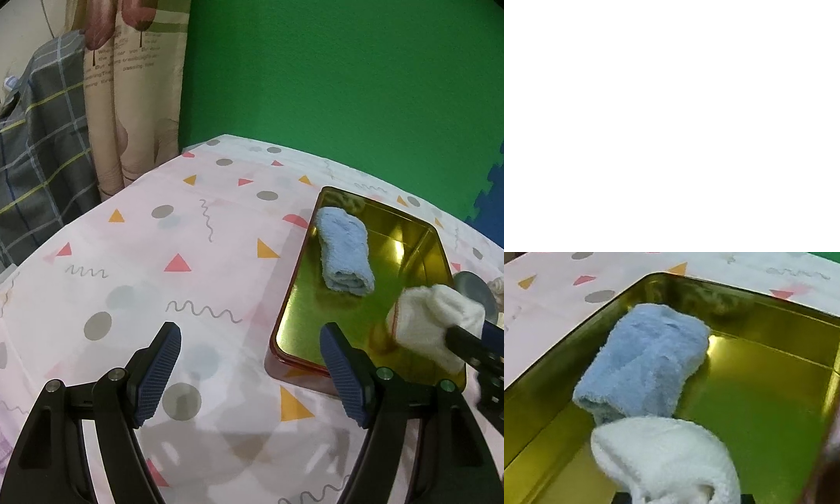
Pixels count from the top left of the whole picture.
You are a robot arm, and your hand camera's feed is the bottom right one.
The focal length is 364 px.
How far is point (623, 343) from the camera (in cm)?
24.5
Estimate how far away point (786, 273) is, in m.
0.369
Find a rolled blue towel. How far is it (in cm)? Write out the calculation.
Location: (644, 367)
Edges: (602, 345), (681, 391)
Apparent size = sqrt((681 - 602)^2 + (391 - 345)^2) = 91 px
Real size: about 6.2 cm
Distance from the camera = focal length * real size / apparent size = 364 * 6.2 / 91 = 24.8 cm
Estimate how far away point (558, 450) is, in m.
0.229
